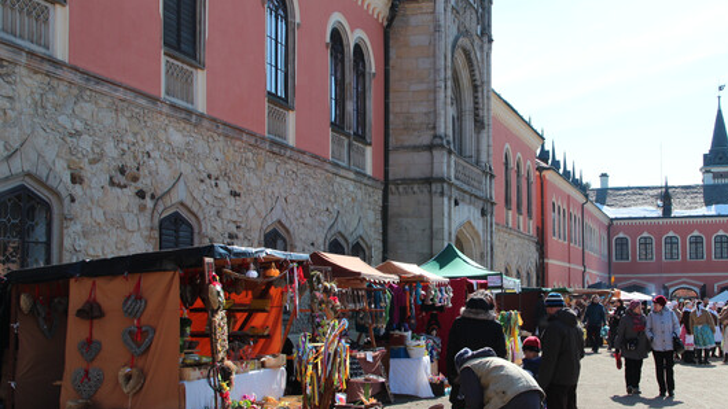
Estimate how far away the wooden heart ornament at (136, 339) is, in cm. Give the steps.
Edges: (121, 337), (154, 337)
Physical span ≈ 32.3 cm
Span in the image = 154 − 121 = 33 px
Focal length ≈ 830 px
Depth = focal length × physical span ÷ span in the image = 830 × 32.3 ÷ 33 = 812.4 cm
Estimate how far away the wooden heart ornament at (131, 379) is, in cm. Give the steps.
Edges: (131, 367), (131, 396)
Physical span ≈ 28.1 cm
Span in the image = 396 − 367 = 29 px
Depth = focal length × physical span ÷ span in the image = 830 × 28.1 ÷ 29 = 804.2 cm
